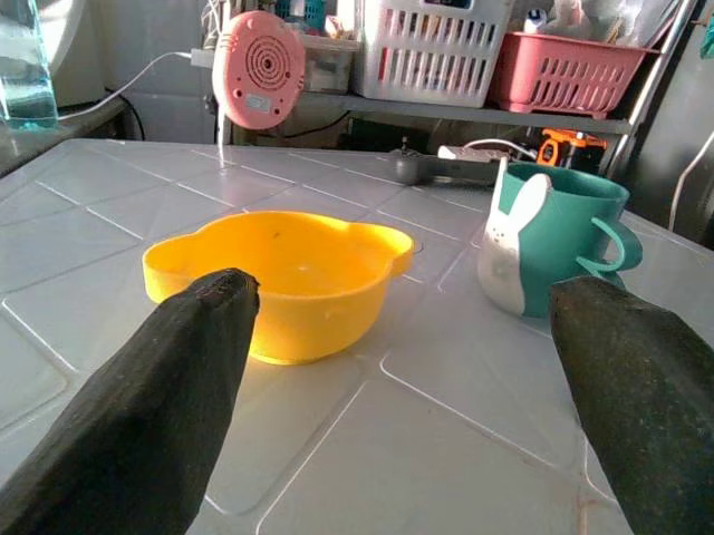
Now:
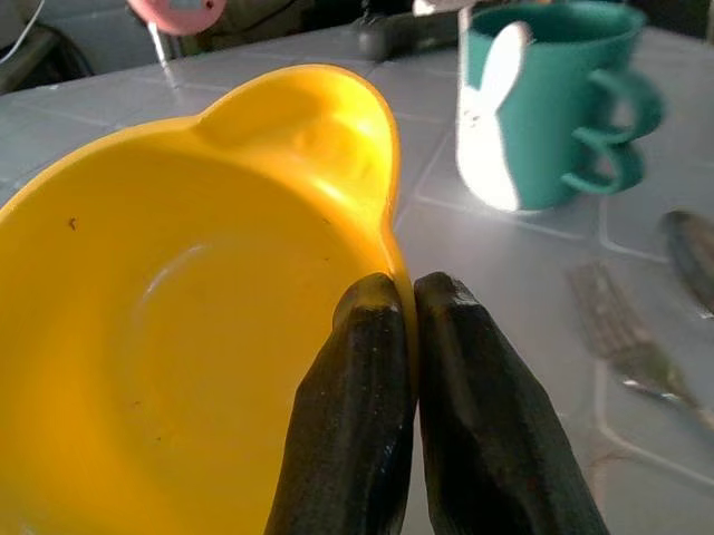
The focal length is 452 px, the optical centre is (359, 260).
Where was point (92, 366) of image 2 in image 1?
hidden
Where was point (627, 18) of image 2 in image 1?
[618, 188]
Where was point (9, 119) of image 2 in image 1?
[82, 158]
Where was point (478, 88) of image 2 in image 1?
[507, 213]
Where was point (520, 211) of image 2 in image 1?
[523, 316]
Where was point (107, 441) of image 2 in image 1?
hidden
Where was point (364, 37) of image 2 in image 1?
[400, 164]
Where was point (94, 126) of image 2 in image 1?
[159, 179]
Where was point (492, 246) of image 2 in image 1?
[500, 337]
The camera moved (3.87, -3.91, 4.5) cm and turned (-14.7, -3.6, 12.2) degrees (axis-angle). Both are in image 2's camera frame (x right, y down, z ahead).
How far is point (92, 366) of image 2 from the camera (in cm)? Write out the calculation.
Same point in image 1: hidden, so can't triangulate
Depth ≈ 13.0 cm
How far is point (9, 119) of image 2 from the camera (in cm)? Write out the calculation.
Same point in image 1: (82, 158)
Lens distortion: small
Corrected for the turn = (82, 158) rotated by (14.7, 3.6, -12.2) degrees = (72, 97)
Parallax in x = 72 - 9 = 63 px
Pixels from centre = 72 - 359 = -287 px
Depth = (focal length · move right - pixels from centre · move ahead) / parallax = (452 · 3.87 - (-287) · 4.5) / 63 = (1749.24 - (-1291.5)) / 63 = 3040.74 / 63 = 48.3 cm
